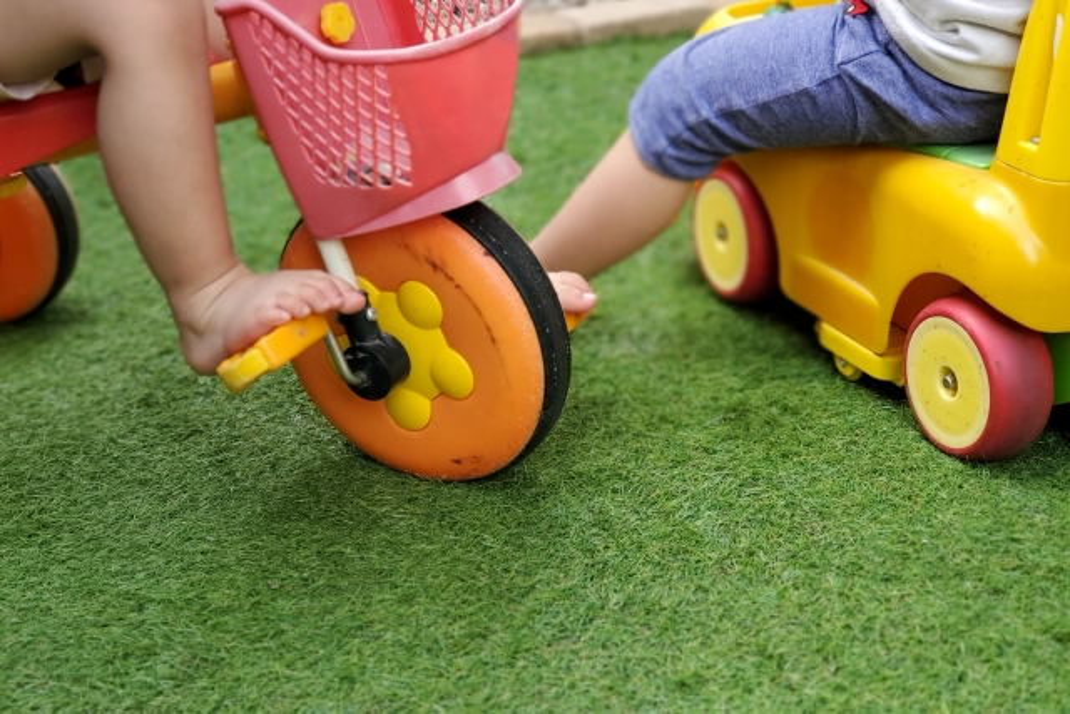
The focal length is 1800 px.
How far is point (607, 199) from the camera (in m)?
1.571
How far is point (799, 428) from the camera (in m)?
1.424
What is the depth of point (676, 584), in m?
1.239
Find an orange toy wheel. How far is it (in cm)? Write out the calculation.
Pixel: (463, 341)
Edge pixels: (427, 218), (473, 475)
Span in pixels = sqrt((473 - 427)**2 + (475 - 218)**2) = 261 px
True span ~ 19.0 cm
Depth = focal length * true span / span in pixels = 1800 * 19.0 / 261 = 131.0 cm
